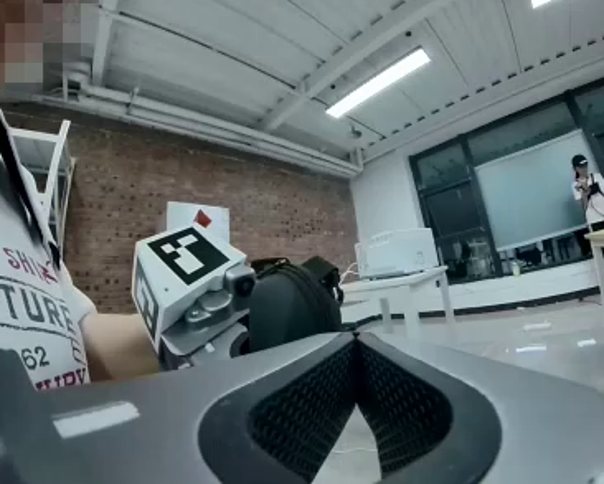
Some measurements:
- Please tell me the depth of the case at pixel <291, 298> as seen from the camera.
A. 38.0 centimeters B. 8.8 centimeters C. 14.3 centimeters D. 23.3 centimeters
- C
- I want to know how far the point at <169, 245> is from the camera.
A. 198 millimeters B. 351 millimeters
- A
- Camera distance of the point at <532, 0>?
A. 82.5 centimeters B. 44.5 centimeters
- A
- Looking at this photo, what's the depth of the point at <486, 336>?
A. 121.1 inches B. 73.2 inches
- B
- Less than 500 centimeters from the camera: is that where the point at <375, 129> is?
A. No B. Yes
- B
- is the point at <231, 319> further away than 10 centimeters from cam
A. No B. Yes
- B
